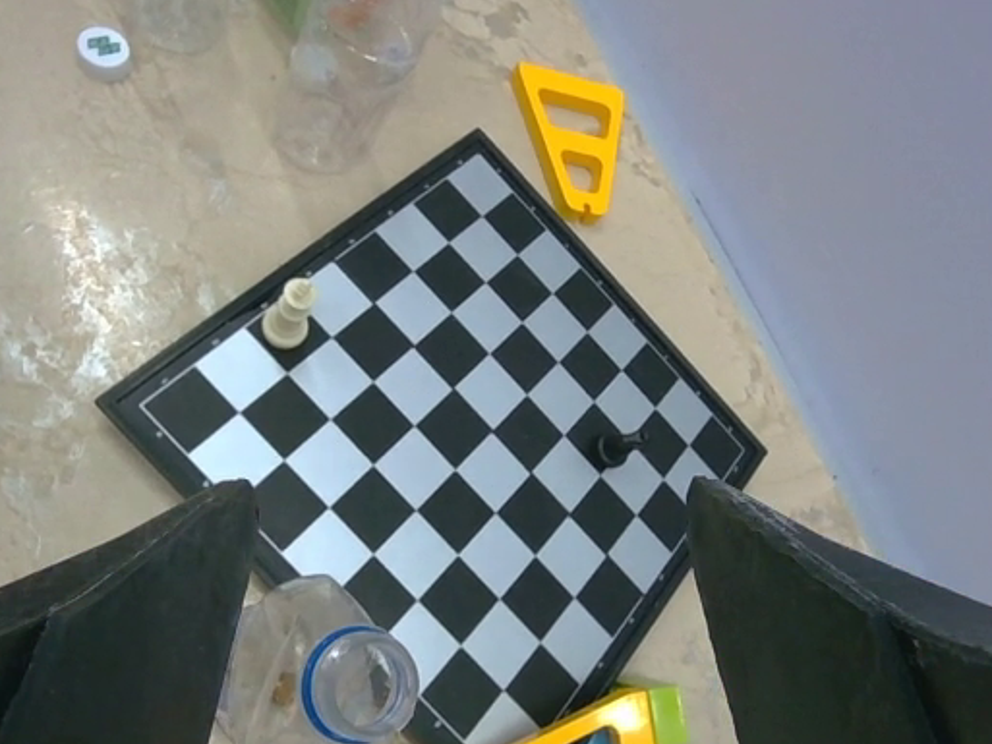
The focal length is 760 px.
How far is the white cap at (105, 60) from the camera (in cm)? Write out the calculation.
True span ≈ 3.3 cm
Edge pixels: (105, 28), (105, 80)
Span in the image = 80 - 28 = 52 px
Depth = focal length · true span / span in the image = 760 · 3.3 / 52 = 48.2 cm
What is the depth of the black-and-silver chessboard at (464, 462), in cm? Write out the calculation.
True span ≈ 31.2 cm
Edge pixels: (287, 265), (633, 650)
Span in the image = √((633 - 287)² + (650 - 265)²) = 518 px
Depth = focal length · true span / span in the image = 760 · 31.2 / 518 = 45.8 cm
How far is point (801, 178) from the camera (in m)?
0.574
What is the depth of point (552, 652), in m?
0.444
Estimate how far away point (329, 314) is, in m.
0.450
